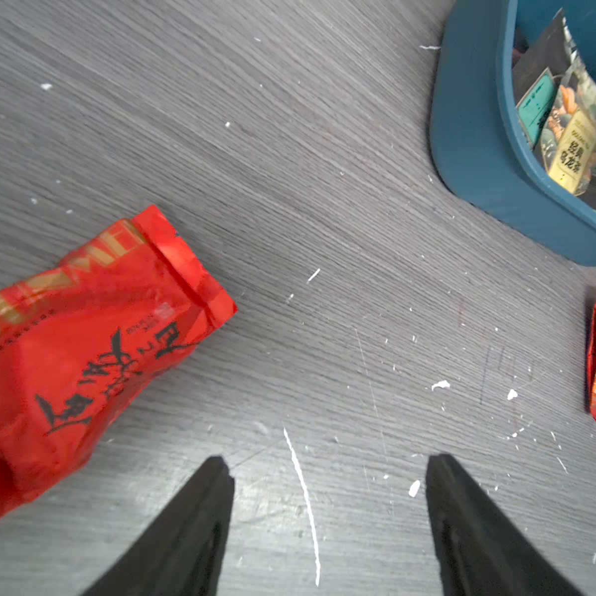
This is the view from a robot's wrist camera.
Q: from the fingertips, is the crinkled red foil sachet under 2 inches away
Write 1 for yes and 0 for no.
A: 0
